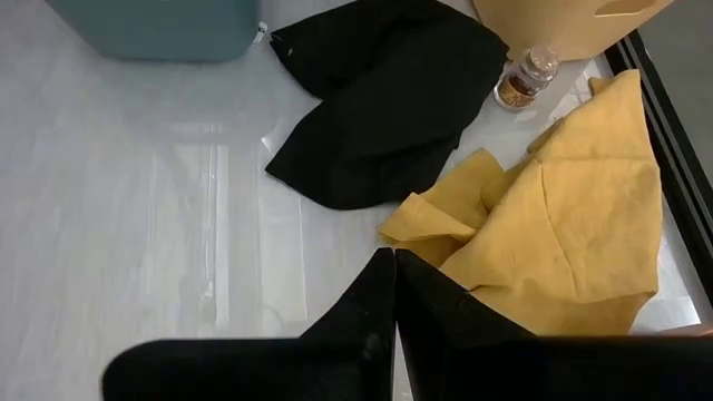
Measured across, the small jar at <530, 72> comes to 4 centimetres.
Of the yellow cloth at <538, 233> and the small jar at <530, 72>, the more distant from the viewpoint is the small jar.
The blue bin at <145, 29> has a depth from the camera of 29 centimetres.
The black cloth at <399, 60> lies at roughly 32 centimetres from the camera.
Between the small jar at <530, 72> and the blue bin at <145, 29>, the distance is 34 centimetres.
